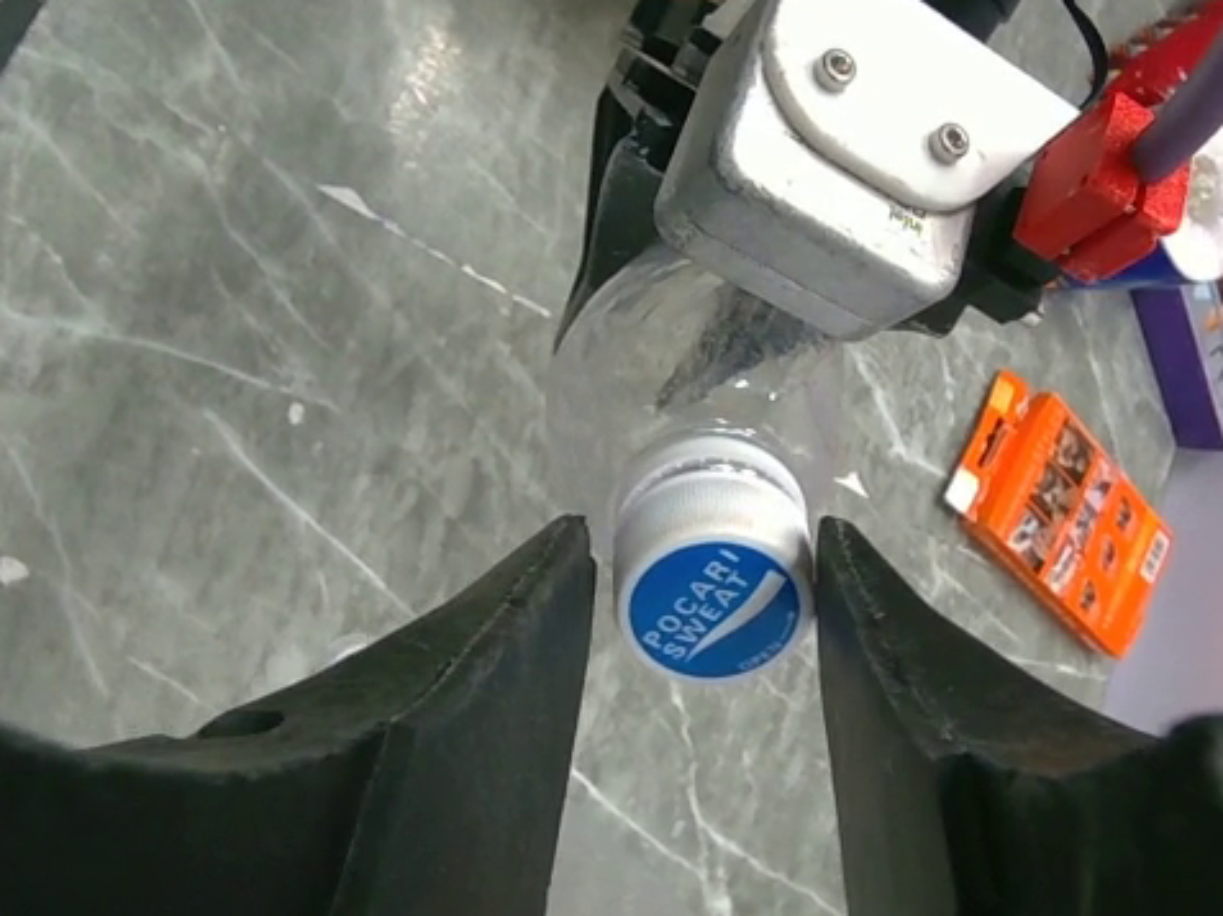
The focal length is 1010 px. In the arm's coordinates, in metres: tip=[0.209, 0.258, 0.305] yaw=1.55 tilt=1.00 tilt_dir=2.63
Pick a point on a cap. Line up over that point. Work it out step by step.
Cap: at (711, 537)
Where the gripper would land: (698, 542)
Error right in the picture ≈ -0.004 m
Error up in the picture ≈ 0.003 m
Picture right, in the arm's axes = (cos(yaw), sin(yaw)) = (cos(1.55), sin(1.55)) = (0.021, 1.000)
Picture up, in the arm's axes = (-sin(yaw), cos(yaw)) = (-1.000, 0.021)
Move = error right · picture right + error up · picture up = -0.004 · (0.021, 1.000) + 0.003 · (-1.000, 0.021) = (-0.003, -0.004) m
New position = tip + move = (0.209, 0.258) + (-0.003, -0.004) = (0.206, 0.254) m
Length of the move = √((-0.003)² + (-0.004)²) = 0.005 m
Lined up before the move (within 0.02 m)? 0.005 < 0.02, so yes
